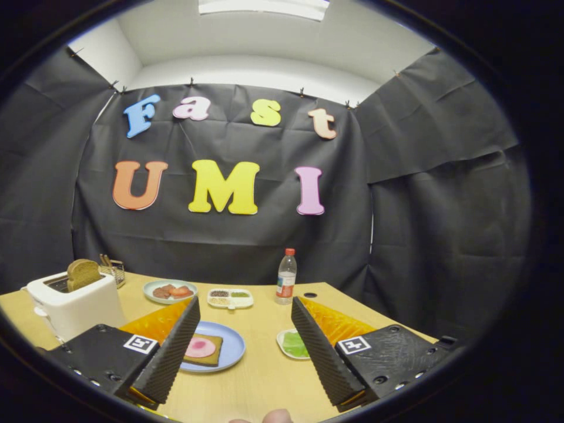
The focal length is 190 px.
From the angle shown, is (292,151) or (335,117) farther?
(335,117)

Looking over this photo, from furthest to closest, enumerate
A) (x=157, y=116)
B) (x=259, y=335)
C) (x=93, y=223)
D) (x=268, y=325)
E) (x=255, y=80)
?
(x=255, y=80) > (x=157, y=116) > (x=93, y=223) > (x=268, y=325) > (x=259, y=335)

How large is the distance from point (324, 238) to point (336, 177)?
1.357ft

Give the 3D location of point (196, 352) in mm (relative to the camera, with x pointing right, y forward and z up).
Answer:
(-151, 236, -320)

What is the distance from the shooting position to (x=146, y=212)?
2.617 feet

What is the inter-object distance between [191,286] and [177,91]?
1.344 metres

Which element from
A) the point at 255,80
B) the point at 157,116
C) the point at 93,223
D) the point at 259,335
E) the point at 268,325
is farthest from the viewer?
the point at 255,80

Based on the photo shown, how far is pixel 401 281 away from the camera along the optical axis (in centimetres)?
78.4

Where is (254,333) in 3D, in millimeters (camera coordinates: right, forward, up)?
(-56, 386, -360)

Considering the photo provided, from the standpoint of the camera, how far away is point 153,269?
2.534 ft

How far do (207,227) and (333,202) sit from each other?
0.714m

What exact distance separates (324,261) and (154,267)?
0.932 meters

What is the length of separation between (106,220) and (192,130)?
770mm

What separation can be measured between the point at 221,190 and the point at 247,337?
0.788 meters

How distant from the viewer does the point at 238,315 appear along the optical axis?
0.490 metres

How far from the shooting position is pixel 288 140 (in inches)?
41.17

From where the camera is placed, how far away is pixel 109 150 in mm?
696

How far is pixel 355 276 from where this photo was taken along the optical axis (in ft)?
3.404

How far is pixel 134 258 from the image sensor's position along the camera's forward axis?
74.1 centimetres

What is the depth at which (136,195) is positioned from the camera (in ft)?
2.573

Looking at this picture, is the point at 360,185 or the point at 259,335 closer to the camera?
the point at 259,335

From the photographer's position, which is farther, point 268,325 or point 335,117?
point 335,117

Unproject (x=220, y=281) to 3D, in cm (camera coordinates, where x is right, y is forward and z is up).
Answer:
(-30.5, 87.4, -41.6)
